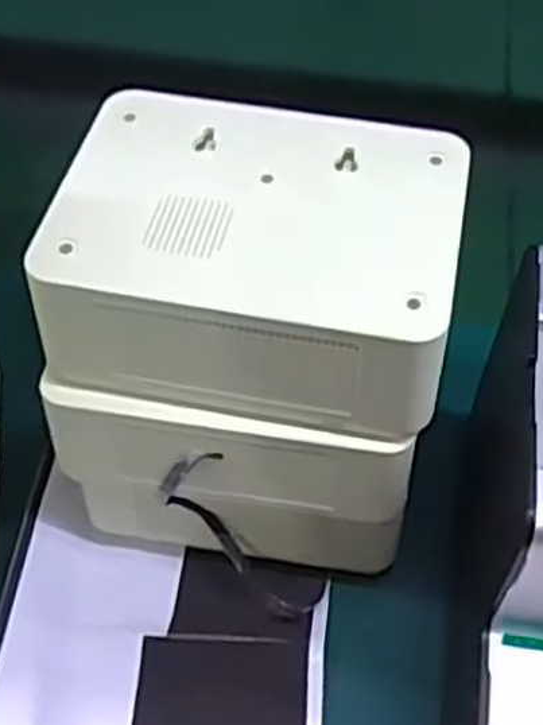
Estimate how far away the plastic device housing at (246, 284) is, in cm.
33.9
